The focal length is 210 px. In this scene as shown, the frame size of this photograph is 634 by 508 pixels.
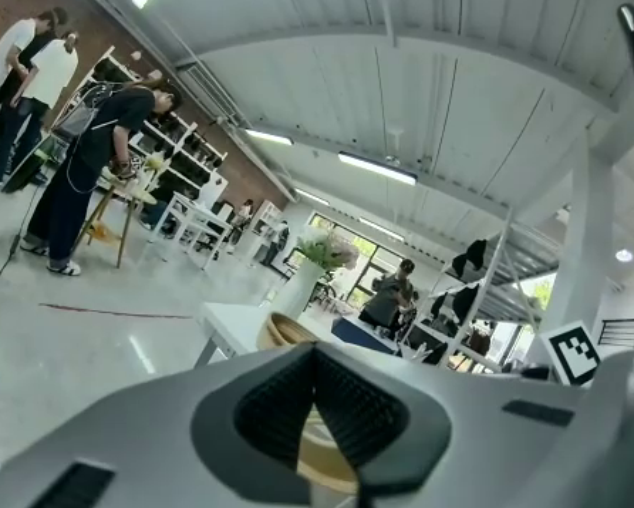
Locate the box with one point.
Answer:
(285, 330)

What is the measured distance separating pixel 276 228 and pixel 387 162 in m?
2.72

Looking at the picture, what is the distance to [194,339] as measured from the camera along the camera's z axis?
1.48 m

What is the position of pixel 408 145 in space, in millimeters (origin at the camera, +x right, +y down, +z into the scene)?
(1209, -1391, 2478)

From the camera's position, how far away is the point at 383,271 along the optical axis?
15.214ft

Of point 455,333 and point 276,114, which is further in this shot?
point 276,114

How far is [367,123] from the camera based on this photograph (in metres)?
2.51

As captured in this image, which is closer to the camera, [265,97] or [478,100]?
[478,100]

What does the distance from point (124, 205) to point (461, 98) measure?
490.0 centimetres

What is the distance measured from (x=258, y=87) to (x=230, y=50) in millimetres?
873

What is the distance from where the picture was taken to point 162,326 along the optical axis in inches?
52.99

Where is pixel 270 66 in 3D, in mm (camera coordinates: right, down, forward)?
(-611, -2525, 2242)

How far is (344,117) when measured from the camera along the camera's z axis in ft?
8.65

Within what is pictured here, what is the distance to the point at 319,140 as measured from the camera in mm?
3477

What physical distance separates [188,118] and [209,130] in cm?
51.9

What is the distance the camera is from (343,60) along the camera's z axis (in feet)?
5.65

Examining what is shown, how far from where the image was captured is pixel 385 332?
255.7cm
